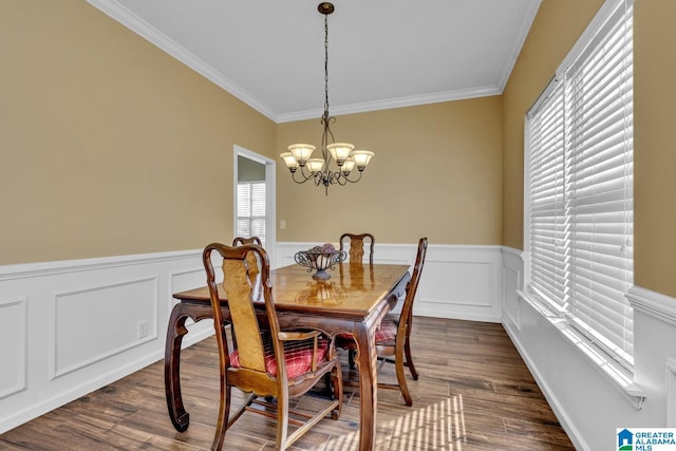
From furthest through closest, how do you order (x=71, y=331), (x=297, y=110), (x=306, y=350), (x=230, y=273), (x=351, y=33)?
(x=297, y=110)
(x=351, y=33)
(x=71, y=331)
(x=306, y=350)
(x=230, y=273)

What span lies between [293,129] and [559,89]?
3.37 metres

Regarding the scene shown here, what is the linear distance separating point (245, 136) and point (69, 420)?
3135 mm

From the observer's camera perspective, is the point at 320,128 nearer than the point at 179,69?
No

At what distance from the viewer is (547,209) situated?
7.45 ft

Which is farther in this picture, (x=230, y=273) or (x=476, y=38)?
(x=476, y=38)

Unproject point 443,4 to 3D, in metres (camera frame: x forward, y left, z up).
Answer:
(2.39, -0.77, 1.61)

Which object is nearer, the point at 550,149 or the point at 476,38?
the point at 550,149

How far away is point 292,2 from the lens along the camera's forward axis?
237 centimetres

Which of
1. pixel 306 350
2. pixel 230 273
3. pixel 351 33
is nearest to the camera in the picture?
pixel 230 273

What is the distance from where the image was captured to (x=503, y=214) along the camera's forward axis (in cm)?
376

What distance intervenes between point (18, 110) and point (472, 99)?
408 cm

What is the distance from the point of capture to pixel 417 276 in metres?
2.08

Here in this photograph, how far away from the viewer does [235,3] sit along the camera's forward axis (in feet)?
7.81

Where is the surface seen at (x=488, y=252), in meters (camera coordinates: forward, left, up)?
(3.87, -1.77, -0.32)

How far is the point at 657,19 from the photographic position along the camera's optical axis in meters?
1.07

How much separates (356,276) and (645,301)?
1.70 metres

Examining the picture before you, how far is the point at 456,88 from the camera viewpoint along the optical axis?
3.82 meters

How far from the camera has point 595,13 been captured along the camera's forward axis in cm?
150

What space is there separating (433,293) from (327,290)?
250 centimetres

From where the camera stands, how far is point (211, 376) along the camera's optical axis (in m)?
2.50

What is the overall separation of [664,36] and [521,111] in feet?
6.68

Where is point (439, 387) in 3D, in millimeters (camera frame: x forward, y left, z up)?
(2309, -717, -1136)
